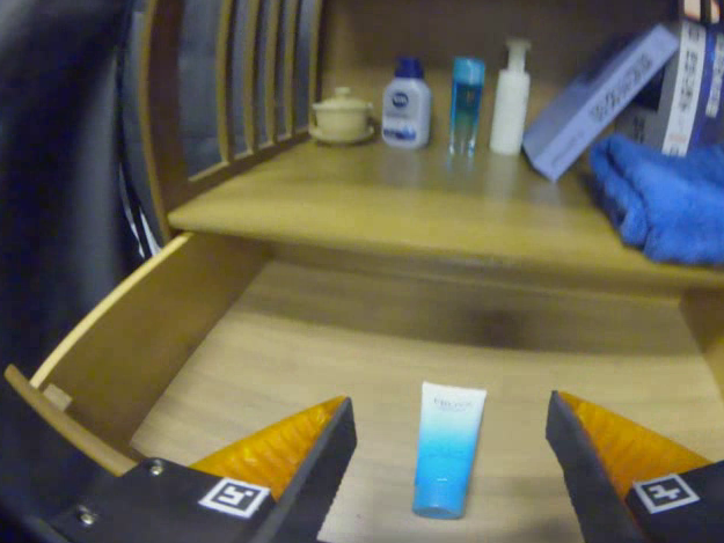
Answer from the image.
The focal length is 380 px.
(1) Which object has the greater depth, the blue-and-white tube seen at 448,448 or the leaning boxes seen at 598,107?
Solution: leaning boxes
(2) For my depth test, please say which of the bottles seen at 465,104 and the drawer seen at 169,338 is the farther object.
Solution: bottles
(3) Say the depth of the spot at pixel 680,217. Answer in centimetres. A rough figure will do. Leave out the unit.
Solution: 19
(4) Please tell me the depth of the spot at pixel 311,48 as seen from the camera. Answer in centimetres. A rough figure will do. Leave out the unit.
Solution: 47
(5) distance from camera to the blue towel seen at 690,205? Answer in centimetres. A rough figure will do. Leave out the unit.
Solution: 18
